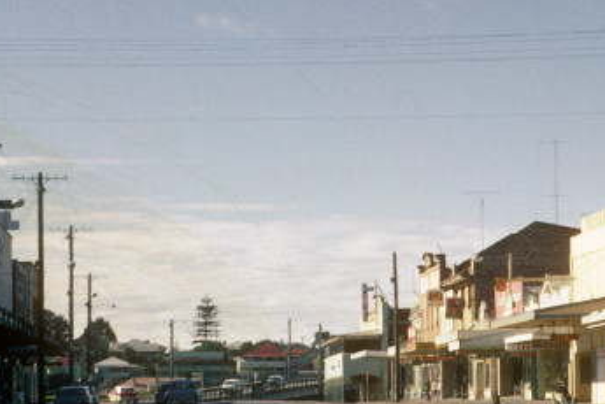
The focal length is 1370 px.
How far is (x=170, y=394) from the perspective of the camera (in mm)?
65192

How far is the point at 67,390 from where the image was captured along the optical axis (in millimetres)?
63646

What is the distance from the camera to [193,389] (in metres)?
64.7

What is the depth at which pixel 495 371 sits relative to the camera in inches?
2967

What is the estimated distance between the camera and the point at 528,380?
72.4 meters
